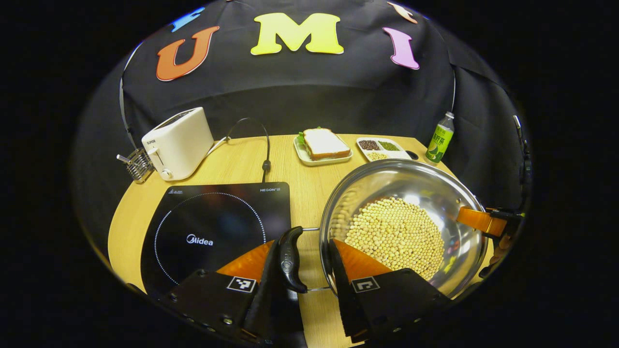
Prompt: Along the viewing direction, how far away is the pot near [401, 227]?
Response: Approximately 19.0cm.

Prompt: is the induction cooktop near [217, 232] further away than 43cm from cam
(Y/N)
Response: N.

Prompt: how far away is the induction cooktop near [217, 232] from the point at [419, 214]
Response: Straight line: 31.7cm.

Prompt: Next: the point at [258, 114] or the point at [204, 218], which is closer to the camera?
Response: It looks like the point at [204, 218] is nearer.

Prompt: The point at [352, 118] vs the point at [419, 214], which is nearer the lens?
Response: The point at [419, 214] is closer to the camera.

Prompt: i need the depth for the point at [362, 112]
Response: Close to 53.4cm.

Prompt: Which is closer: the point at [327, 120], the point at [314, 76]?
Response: Pretty sure it's the point at [314, 76].

